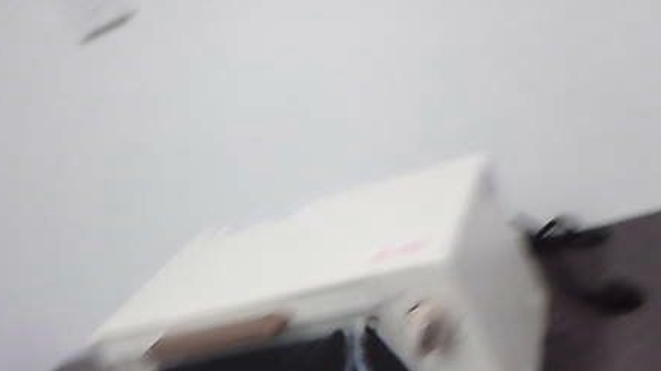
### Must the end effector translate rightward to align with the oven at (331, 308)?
no

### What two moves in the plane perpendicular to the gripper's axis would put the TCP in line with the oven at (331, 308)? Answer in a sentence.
The alignment correction needed for the oven at (331, 308) in the gripper frame is 0.021 metres to the left and 0.188 metres down.

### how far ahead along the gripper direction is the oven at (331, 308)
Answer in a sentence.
In the gripper's forward direction, the gap from the tips to the oven at (331, 308) measures 0.350 metres.

